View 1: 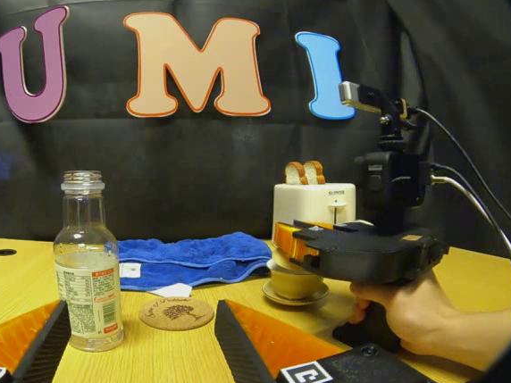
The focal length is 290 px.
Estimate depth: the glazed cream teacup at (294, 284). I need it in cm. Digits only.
35.5
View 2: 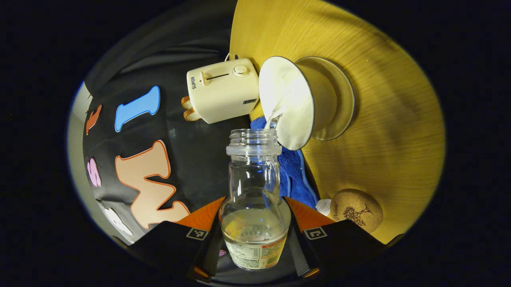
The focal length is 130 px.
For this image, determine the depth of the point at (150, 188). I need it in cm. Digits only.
33.9
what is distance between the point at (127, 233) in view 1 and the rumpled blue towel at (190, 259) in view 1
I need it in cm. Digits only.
25.6
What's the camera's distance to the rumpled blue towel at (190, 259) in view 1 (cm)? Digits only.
48.0
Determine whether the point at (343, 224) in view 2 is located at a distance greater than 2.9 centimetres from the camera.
yes
